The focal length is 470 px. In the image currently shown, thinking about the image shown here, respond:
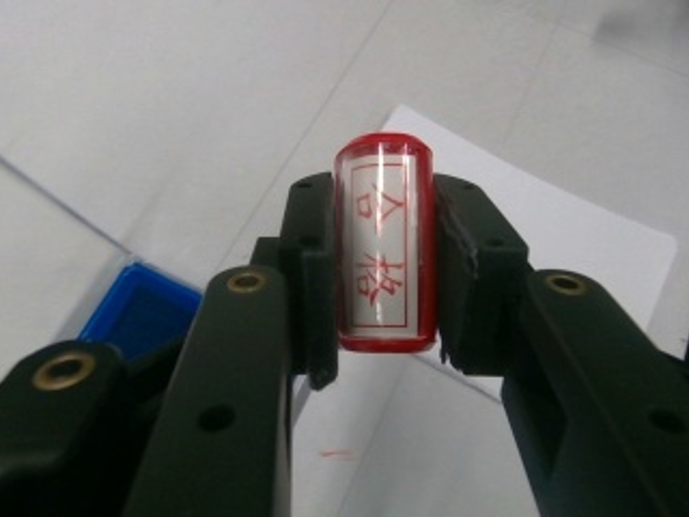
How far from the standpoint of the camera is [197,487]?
4.6 cm

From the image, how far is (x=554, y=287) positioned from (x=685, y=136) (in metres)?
0.23

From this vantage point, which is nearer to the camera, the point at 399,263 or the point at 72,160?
the point at 399,263

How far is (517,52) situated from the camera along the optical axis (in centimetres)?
26.0

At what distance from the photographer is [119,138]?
0.23m

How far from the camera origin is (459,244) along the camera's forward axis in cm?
8.9

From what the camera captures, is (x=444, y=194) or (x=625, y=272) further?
(x=625, y=272)

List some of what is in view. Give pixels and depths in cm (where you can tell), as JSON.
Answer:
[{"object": "short clear seal stamp", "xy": [384, 244]}, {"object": "paper", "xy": [582, 231], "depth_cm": 21.8}]

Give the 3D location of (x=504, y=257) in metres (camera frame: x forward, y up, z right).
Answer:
(0.081, 0.000, 0.028)

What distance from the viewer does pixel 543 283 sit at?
8.0cm

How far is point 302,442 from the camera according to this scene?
0.18 metres

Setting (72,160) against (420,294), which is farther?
(72,160)

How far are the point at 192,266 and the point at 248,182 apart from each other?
0.157ft

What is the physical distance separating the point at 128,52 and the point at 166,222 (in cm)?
10.4

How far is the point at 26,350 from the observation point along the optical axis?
19.0cm

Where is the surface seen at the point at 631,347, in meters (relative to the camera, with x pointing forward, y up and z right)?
(0.064, -0.012, 0.040)

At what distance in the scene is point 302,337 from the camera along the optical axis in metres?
0.09

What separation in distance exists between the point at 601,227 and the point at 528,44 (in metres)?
0.12
